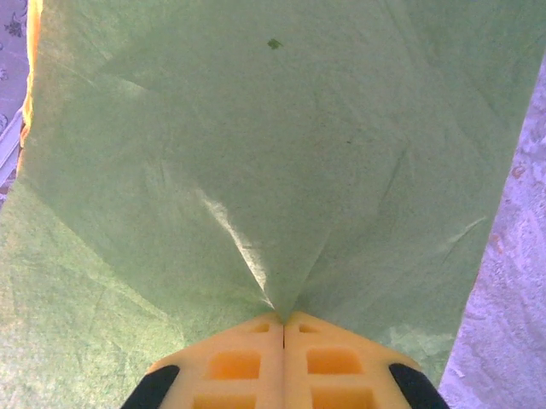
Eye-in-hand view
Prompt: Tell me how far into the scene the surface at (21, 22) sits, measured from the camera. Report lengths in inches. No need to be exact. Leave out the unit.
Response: 8

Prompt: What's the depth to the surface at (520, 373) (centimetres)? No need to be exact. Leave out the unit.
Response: 22

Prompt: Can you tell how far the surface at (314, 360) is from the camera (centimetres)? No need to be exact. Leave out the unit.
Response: 7

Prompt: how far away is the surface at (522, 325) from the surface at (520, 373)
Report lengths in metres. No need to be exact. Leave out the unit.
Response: 0.03

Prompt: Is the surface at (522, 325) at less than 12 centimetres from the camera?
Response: no

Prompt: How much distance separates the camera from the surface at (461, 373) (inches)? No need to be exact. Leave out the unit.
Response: 8

